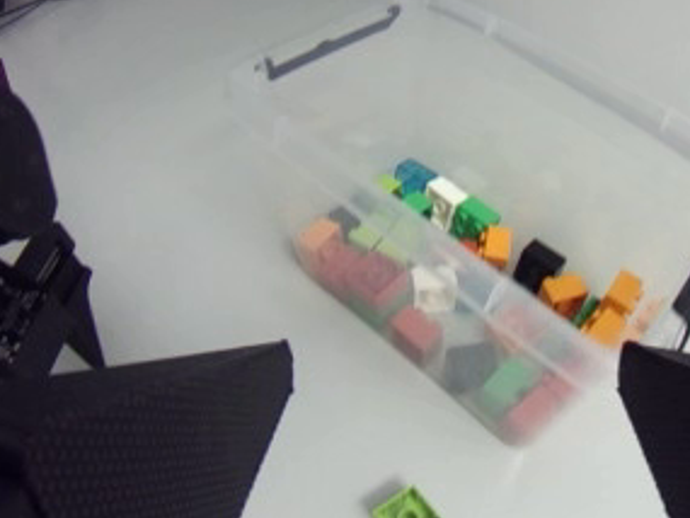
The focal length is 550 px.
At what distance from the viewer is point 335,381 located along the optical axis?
0.38 metres

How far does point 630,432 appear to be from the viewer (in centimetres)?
33.9

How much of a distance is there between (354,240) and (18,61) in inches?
27.59

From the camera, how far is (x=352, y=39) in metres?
0.36

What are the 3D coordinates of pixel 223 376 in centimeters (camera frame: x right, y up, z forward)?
(-2.1, -2.0, 9.1)

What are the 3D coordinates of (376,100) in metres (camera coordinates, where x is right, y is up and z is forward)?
(0.022, 0.121, 0.411)

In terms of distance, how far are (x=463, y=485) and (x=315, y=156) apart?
224mm

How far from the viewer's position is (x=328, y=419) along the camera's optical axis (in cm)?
36.5

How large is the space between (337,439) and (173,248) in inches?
8.67

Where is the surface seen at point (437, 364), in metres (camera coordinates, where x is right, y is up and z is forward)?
(0.058, -0.068, 0.347)

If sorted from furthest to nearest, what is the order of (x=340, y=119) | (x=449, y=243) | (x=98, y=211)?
(x=98, y=211), (x=340, y=119), (x=449, y=243)

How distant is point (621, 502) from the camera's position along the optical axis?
0.31m

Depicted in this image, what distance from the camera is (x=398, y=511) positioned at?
1.039 ft

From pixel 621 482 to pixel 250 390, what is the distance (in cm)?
32.1

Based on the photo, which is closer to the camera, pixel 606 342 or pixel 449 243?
pixel 449 243

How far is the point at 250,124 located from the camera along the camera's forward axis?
11.68 inches

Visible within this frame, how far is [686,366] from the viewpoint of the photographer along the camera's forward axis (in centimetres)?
7.8

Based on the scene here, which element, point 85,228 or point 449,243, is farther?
point 85,228

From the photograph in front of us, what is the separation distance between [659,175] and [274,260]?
0.30m

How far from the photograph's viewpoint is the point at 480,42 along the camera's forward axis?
36.2 centimetres

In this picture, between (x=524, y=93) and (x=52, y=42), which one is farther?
(x=52, y=42)

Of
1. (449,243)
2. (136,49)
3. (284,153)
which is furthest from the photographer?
(136,49)

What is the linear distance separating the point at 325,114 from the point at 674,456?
0.34 meters
